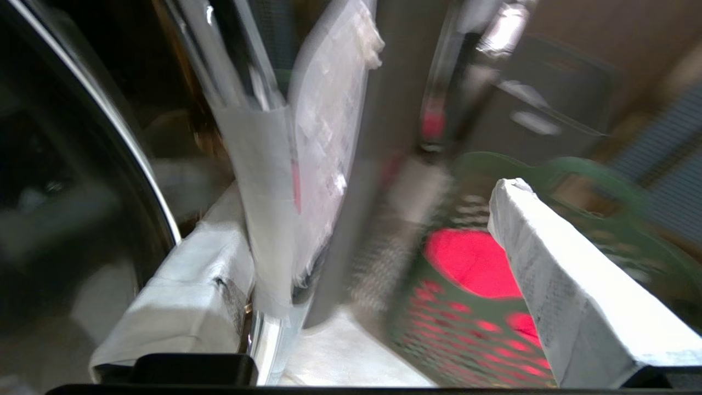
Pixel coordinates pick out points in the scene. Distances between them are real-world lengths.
Operator: How far from point [519, 122] is point [605, 159]?
Robot: About 22.9 cm
Operator: Which is closest to the camera between point [595, 209] and point [675, 157]?
Robot: Point [595, 209]
Operator: Guess how far point [674, 101] is from the lens.
Robot: About 66.9 cm
Operator: what depth is point [654, 179] at
Robot: About 73.8 cm
Operator: Camera distance of point [605, 159]?
Robot: About 76.5 cm
Operator: What's the z-distance of point [399, 365] from the camera?
Robot: About 62.0 cm
Operator: I'd like the distance from the camera to point [519, 122].
Robot: About 71.2 cm
